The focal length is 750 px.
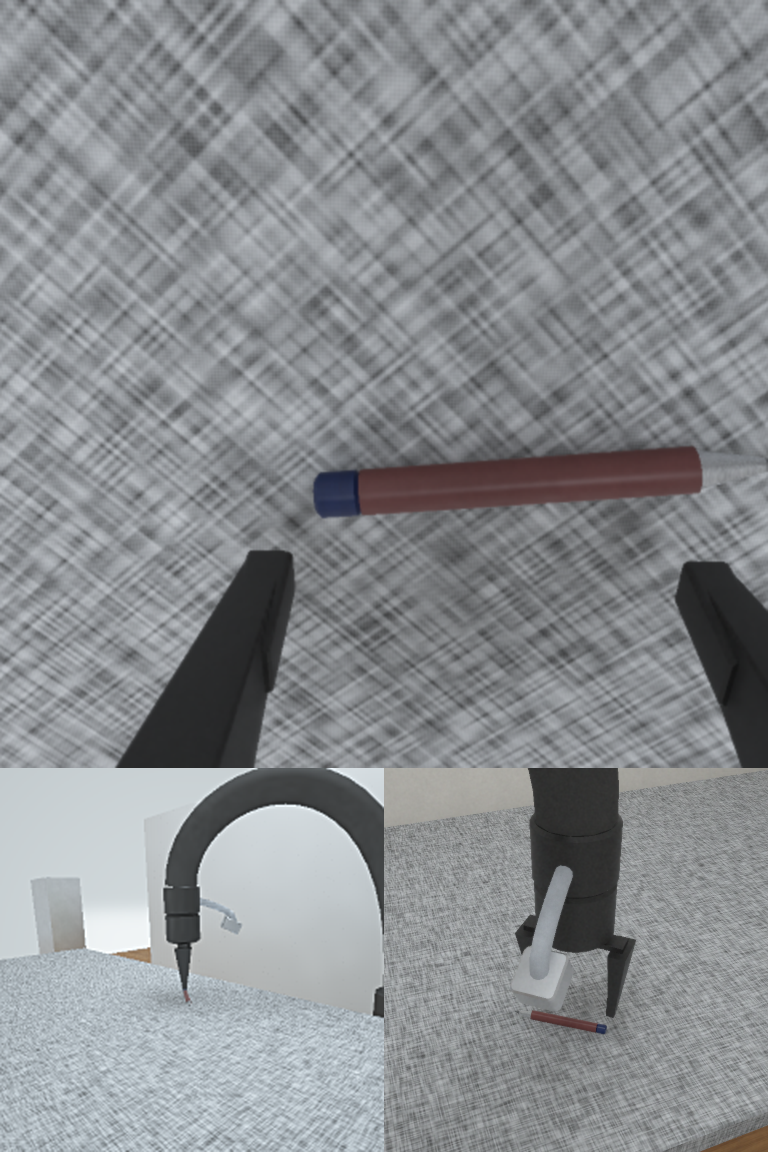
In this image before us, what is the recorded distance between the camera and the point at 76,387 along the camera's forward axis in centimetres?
15.6

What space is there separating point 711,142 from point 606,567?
9.3 centimetres

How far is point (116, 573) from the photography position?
178mm

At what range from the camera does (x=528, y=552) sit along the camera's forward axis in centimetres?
16.8

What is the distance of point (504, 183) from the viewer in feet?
0.43

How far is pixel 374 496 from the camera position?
0.15 m

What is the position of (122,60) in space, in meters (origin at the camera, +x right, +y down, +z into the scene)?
(-0.044, -0.055, 0.127)

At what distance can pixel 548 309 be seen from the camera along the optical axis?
0.14 m

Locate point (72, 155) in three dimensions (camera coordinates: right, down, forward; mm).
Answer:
(-56, -41, 135)

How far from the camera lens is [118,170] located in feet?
0.45

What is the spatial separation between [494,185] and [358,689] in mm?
129

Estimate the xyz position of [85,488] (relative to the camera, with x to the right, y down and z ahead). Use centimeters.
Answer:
(-6.6, 2.3, 16.7)

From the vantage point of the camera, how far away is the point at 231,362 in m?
0.15

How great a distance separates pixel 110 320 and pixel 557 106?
0.305 feet

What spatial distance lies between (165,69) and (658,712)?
7.24 inches

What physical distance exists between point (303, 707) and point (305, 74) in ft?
0.50

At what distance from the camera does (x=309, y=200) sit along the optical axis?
0.14 m

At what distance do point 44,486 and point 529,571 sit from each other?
111mm
